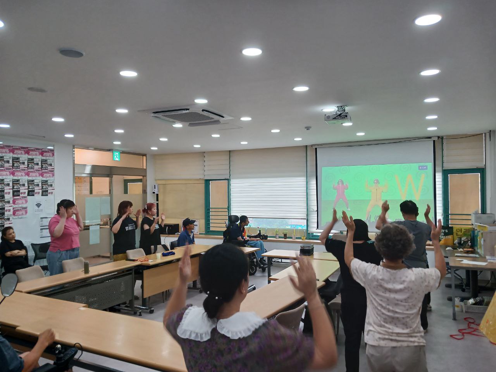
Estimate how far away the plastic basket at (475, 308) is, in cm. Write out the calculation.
Edges: (464, 306), (487, 309)
Actual span ≈ 33.5 cm
Span in the image = √((487 − 464)² + (309 − 306)²) = 23 px
Focal length ≈ 360 px
Depth = focal length × actual span ÷ span in the image = 360 × 33.5 ÷ 23 = 524.3 cm
